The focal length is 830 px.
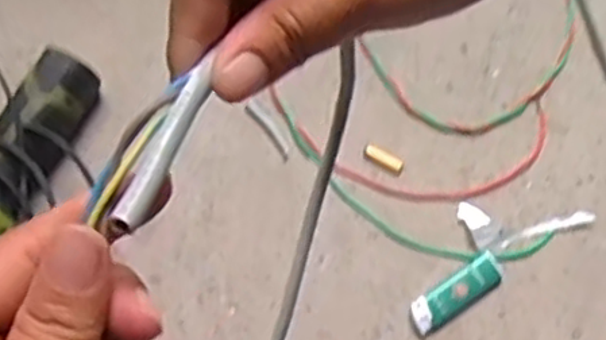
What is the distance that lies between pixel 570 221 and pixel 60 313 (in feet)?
1.688

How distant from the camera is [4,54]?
0.704 meters

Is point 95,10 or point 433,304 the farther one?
point 95,10

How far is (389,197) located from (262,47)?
429 mm

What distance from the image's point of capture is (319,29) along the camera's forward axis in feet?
0.804

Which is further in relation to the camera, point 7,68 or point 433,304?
point 7,68

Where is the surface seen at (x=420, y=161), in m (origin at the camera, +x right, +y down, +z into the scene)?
(0.096, -0.007, 0.672)

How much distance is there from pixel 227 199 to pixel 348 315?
13.4 centimetres

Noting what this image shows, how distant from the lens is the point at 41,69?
65.8cm

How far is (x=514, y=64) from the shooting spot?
687 millimetres

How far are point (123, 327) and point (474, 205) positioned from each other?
46.7 centimetres

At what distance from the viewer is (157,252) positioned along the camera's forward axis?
0.659 m

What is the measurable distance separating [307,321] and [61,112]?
0.252m

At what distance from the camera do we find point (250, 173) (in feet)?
2.222

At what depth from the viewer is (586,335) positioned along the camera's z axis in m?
0.628

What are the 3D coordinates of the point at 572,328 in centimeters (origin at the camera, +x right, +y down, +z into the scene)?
(20.6, 12.1, 63.1)

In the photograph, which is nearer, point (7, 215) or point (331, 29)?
point (331, 29)

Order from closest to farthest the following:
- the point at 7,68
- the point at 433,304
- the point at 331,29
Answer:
1. the point at 331,29
2. the point at 433,304
3. the point at 7,68

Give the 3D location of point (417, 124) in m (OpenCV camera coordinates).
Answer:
(0.095, -0.037, 0.681)

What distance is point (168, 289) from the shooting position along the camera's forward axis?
649 millimetres

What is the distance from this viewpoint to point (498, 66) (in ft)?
2.256

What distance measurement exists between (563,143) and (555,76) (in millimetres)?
58

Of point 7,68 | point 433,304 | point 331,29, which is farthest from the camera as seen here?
point 7,68
